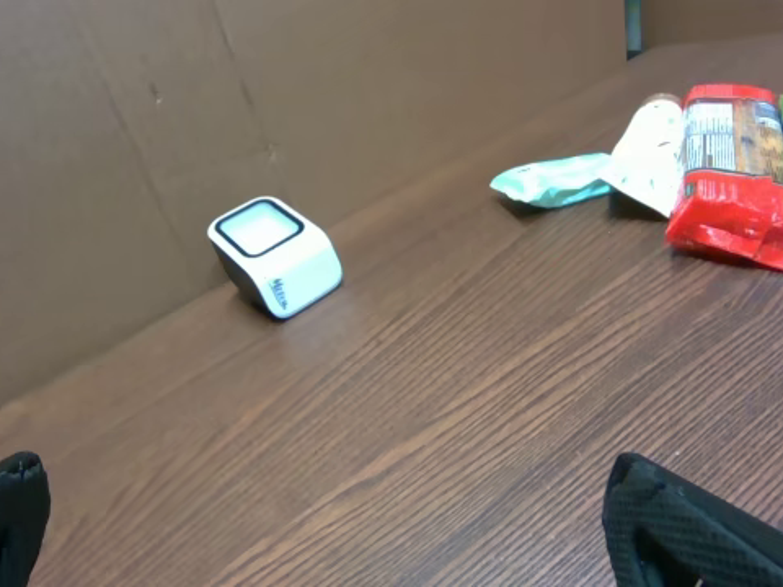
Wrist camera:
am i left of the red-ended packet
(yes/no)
yes
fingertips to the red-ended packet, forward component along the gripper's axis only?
27.9 cm
